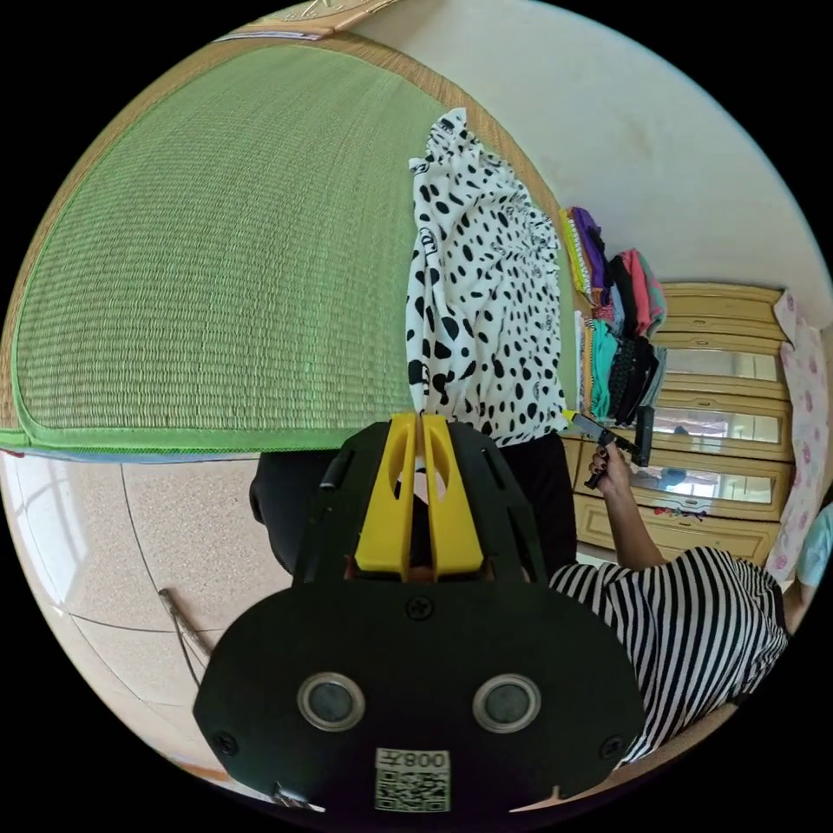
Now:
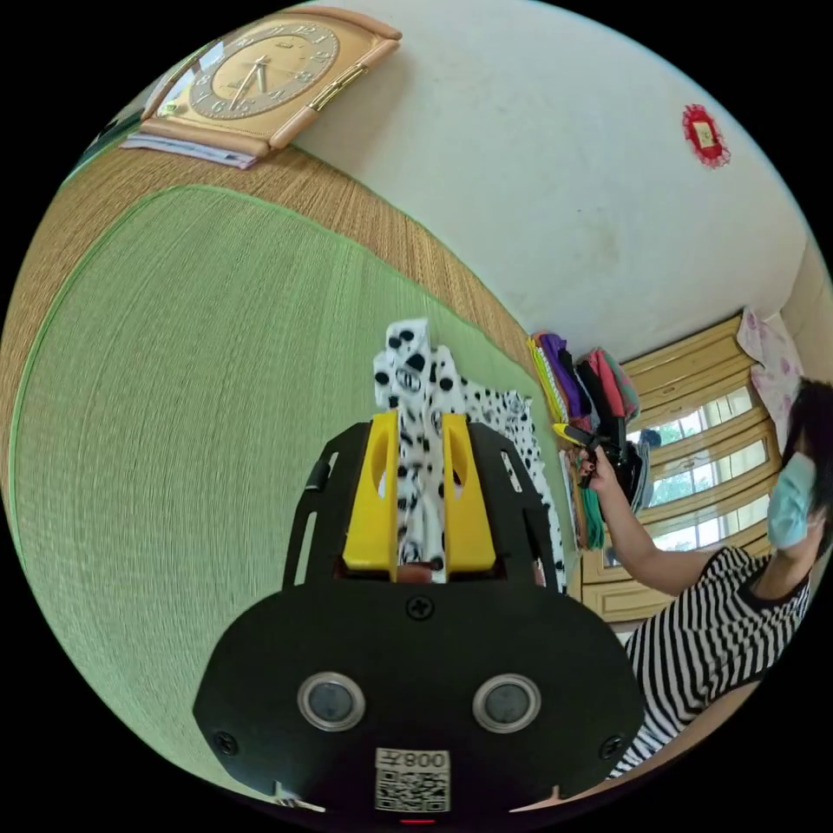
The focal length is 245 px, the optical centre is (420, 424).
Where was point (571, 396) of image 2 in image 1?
[596, 267]
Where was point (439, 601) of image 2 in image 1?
on the gripper
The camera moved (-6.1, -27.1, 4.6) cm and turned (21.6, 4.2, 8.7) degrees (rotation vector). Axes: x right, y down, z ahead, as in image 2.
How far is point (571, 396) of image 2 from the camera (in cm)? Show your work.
Same point in image 1: (596, 267)
Lens distortion: too large to triangulate
Depth by eye ≈ 83.2 cm
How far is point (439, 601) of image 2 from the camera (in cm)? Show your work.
Same point in image 1: it moves with the camera, so can't triangulate
Depth by eye ≈ 4.8 cm
